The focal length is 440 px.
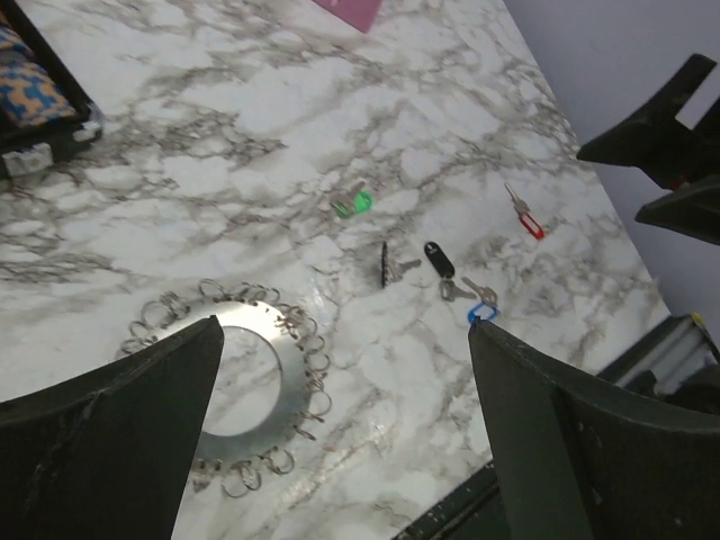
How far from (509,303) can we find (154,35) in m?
0.478

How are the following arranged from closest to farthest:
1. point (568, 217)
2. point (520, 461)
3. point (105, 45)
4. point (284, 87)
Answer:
point (520, 461), point (105, 45), point (284, 87), point (568, 217)

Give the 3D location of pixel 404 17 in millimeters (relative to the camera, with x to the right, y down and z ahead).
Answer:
(60, -372, 631)

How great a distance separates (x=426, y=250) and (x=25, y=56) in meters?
0.388

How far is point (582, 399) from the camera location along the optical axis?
0.081 metres

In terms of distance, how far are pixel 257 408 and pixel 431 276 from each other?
0.237 meters

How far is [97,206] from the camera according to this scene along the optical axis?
345 millimetres

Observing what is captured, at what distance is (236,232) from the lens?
395 millimetres

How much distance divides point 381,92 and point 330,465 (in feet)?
1.422

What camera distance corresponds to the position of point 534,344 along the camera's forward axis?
0.535 m

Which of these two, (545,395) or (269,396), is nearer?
(545,395)

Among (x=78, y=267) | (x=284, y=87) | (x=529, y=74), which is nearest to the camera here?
(x=78, y=267)

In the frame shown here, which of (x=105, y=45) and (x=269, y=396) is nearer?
(x=269, y=396)

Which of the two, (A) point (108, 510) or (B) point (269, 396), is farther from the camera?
(B) point (269, 396)

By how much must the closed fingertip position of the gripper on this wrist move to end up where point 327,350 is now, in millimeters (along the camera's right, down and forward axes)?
(-26, 49, 251)

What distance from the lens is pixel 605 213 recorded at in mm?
721

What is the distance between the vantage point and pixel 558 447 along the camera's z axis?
84mm

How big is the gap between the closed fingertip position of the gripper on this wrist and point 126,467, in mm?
75

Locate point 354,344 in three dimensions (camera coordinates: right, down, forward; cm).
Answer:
(-0.8, 6.5, 41.6)

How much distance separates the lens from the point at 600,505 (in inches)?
2.75

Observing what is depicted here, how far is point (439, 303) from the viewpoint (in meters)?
0.483

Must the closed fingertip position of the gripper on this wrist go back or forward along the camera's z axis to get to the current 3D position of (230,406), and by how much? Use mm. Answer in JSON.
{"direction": "forward", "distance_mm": 195}

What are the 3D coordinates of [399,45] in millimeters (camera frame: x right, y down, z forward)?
(51, -317, 604)

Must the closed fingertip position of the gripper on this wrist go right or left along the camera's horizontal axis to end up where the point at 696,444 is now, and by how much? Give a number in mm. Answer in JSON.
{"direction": "right", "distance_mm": 44}

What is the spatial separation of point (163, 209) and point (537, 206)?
497mm

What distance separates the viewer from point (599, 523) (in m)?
0.071

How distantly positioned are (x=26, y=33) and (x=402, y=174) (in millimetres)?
361
